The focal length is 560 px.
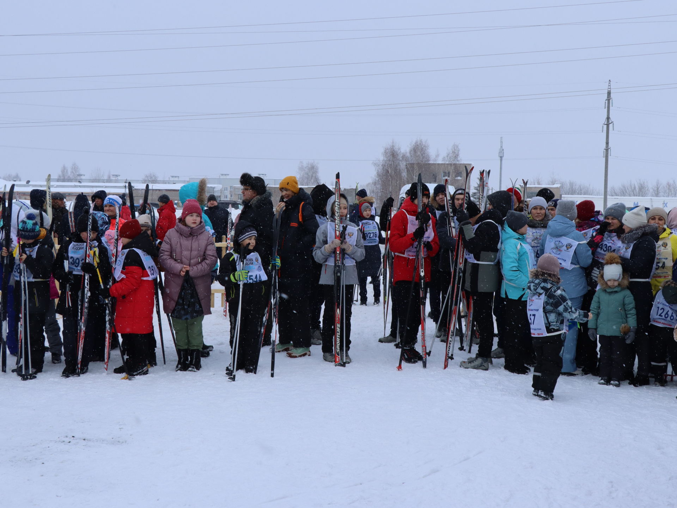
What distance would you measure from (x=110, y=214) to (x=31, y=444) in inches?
116

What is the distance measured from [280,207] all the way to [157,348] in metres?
2.35

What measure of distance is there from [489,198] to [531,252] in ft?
2.62

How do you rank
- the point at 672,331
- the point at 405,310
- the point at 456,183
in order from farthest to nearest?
the point at 456,183 > the point at 405,310 > the point at 672,331

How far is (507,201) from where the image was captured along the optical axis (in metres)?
6.12

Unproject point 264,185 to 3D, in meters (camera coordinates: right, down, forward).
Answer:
(-0.82, -0.75, 6.21)

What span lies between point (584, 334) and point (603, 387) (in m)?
0.73

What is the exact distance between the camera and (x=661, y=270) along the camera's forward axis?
5340mm

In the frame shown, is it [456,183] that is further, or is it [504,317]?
[456,183]

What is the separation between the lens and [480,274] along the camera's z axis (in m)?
5.66

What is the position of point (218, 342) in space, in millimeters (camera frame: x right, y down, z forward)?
(-1497, 1104, 6996)

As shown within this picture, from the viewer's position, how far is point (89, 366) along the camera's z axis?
5.83 meters

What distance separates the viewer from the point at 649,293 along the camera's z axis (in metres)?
5.25

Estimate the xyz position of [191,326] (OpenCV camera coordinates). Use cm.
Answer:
(-144, 72, 552)

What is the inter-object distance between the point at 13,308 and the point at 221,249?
4.56 metres

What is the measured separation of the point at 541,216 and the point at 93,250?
478cm

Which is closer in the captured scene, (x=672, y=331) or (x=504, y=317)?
(x=672, y=331)

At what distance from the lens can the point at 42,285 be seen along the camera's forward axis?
5492mm

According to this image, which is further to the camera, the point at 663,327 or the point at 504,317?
the point at 504,317

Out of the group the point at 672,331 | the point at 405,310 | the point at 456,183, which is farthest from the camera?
the point at 456,183

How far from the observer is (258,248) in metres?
5.69

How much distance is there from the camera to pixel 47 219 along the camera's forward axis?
5.85 metres

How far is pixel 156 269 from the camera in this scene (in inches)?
223
